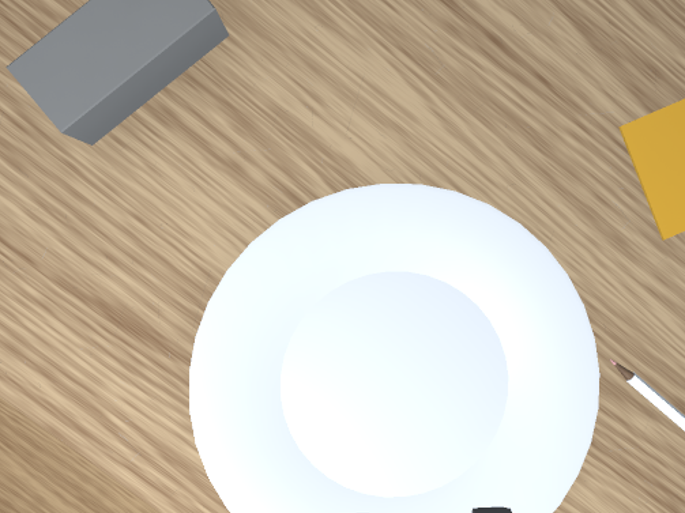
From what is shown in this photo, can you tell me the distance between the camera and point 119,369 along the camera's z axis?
0.392 m

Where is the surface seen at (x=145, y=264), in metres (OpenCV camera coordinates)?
(-0.124, 0.005, 0.391)

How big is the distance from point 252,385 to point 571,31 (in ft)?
0.993

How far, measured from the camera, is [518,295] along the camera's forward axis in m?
0.384

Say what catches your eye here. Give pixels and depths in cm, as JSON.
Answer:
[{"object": "plate", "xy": [392, 380], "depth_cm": 39.1}, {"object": "pencil", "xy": [678, 418], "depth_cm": 39.1}, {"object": "block", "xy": [120, 48], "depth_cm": 34.3}]

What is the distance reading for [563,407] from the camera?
15.08 inches

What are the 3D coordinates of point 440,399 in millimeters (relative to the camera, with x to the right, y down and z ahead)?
(64, 93, 392)

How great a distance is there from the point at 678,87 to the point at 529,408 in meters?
0.230

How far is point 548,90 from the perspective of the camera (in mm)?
392

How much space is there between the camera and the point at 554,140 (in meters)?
0.393

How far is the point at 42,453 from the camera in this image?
1159 mm

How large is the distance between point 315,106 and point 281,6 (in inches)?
2.55

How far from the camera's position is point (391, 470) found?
1.287 ft

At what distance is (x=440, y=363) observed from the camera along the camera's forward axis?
15.40 inches

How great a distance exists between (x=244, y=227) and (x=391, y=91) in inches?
4.99
